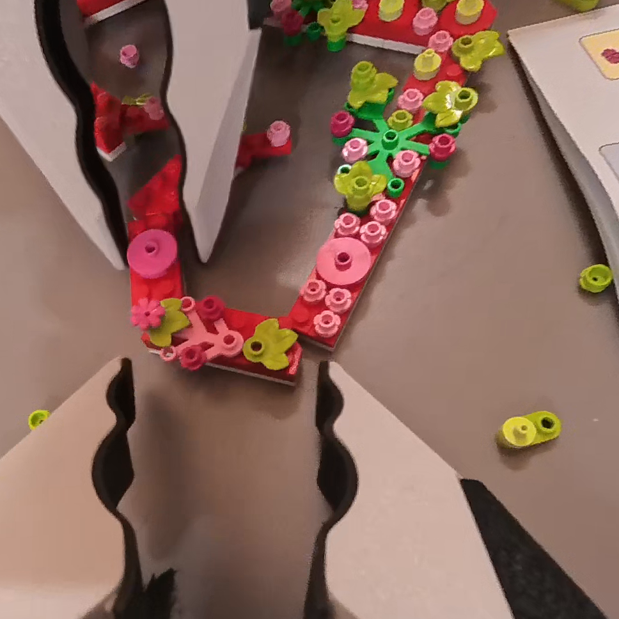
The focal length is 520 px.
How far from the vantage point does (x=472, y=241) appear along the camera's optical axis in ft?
0.593

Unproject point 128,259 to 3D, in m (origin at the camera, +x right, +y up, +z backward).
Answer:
(-0.060, 0.015, -0.167)

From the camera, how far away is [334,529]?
78mm

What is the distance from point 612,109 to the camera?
0.631 ft

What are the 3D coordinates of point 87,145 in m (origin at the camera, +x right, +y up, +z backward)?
(-0.064, 0.044, -0.148)

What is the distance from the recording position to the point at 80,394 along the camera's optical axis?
0.106 m

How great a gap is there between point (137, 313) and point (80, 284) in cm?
3.9

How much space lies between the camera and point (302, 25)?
0.218 m

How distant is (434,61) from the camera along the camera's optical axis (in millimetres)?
197

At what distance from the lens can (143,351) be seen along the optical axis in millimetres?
163

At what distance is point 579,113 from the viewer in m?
0.192

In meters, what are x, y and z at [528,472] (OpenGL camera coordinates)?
(0.058, -0.046, -0.146)

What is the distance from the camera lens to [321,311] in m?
0.158
